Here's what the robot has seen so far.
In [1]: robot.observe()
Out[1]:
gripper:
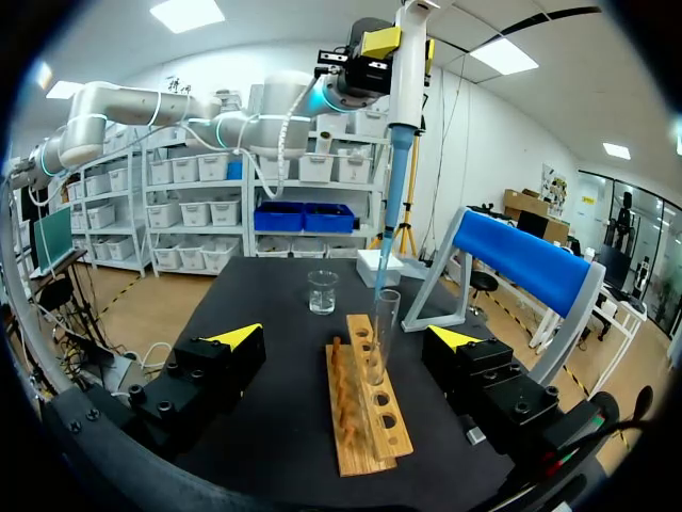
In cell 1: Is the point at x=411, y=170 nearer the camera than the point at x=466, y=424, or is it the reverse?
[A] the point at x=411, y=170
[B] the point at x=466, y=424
[B] the point at x=466, y=424
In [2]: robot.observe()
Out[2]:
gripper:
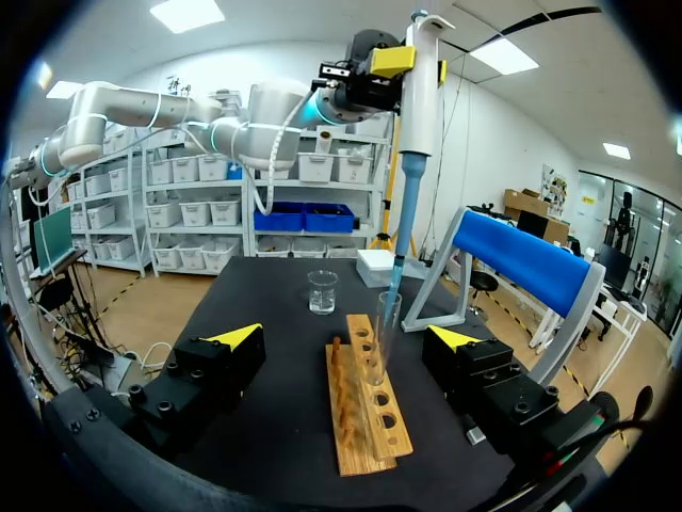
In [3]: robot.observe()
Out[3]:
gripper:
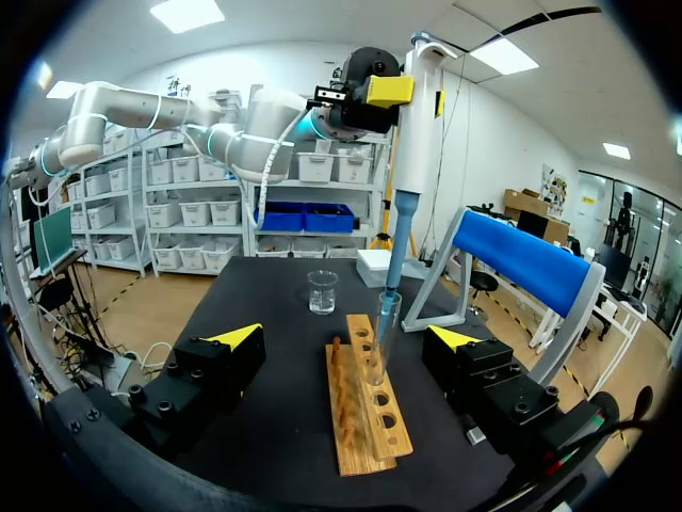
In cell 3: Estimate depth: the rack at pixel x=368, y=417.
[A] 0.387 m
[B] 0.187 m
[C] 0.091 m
[B] 0.187 m
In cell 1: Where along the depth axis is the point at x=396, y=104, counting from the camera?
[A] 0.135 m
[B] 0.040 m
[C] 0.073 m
[A] 0.135 m
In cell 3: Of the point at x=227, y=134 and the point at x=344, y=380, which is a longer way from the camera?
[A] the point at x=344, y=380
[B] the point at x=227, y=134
[B] the point at x=227, y=134
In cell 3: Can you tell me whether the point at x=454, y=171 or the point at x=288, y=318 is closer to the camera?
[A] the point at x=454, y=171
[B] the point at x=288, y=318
[B] the point at x=288, y=318
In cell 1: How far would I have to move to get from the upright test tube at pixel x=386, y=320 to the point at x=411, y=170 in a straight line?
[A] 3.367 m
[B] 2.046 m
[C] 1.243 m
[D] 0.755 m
[B] 2.046 m
